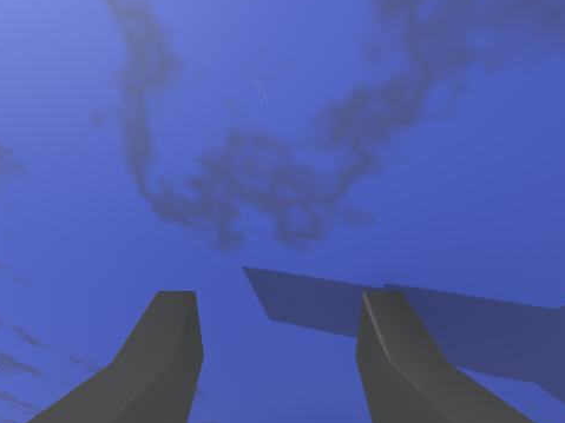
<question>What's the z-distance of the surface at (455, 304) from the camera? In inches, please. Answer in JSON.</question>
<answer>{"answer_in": 3.4}</answer>
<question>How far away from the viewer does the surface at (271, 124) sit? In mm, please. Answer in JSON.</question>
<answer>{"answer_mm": 66}</answer>
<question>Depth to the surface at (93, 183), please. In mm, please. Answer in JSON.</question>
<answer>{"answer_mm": 86}</answer>
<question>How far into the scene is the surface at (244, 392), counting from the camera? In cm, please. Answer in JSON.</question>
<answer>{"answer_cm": 15.3}</answer>
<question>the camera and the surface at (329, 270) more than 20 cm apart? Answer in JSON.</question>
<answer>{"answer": false}</answer>
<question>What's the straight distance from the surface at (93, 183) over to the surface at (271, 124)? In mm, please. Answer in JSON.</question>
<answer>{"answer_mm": 52}</answer>
